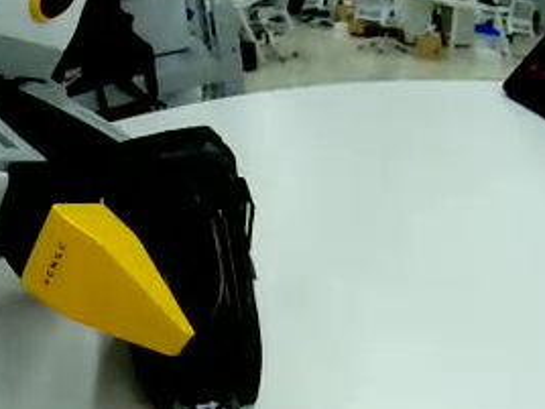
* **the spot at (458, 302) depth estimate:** 18.6 cm.
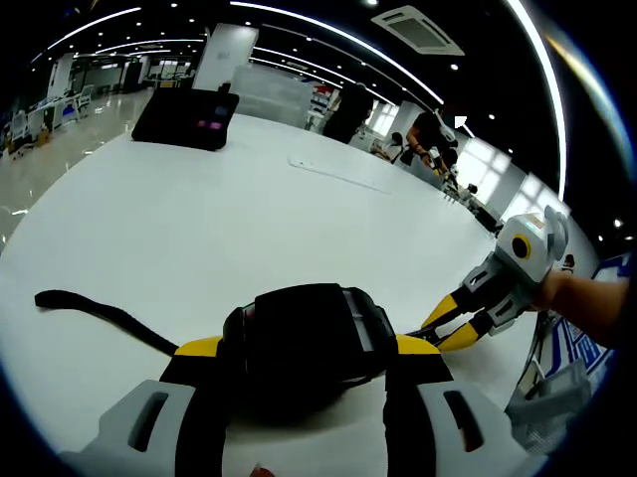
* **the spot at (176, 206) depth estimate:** 21.9 cm.
